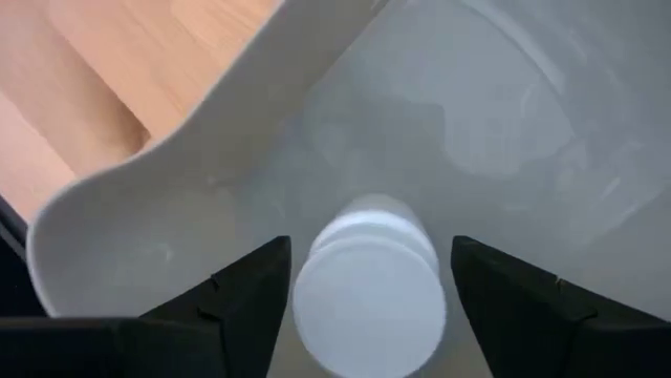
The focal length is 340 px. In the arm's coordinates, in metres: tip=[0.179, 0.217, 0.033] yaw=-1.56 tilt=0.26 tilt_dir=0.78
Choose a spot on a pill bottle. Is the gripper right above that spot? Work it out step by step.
Pill bottle: at (366, 278)
Spot straight below the gripper: (370, 247)
Offset right in the image ≈ 0.002 m
Offset up in the image ≈ 0.006 m (measured in the arm's xy plane; from this camera angle, the point appears below the landing spot)
Image right, in the arm's axes = (cos(yaw), sin(yaw)) = (cos(-1.56), sin(-1.56)) = (0.011, -1.000)
Image up, in the arm's axes = (-sin(yaw), cos(yaw)) = (1.000, 0.011)
Move = offset right * image right + offset up * image up = 0.002 * (0.011, -1.000) + 0.006 * (1.000, 0.011) = (0.006, -0.002) m
New position = tip + move = (0.179, 0.217) + (0.006, -0.002) = (0.185, 0.215) m
Distance to move = sqrt(0.006^2 + (-0.002)^2) = 0.006 m
Lined up (within 0.02 m)? 0.006 < 0.02, so yes
